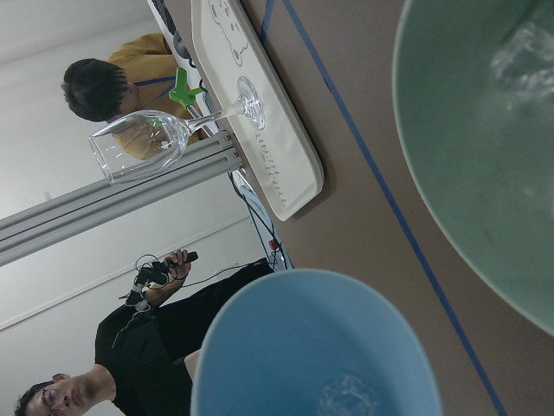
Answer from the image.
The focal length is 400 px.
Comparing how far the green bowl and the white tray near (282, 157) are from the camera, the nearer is the green bowl.
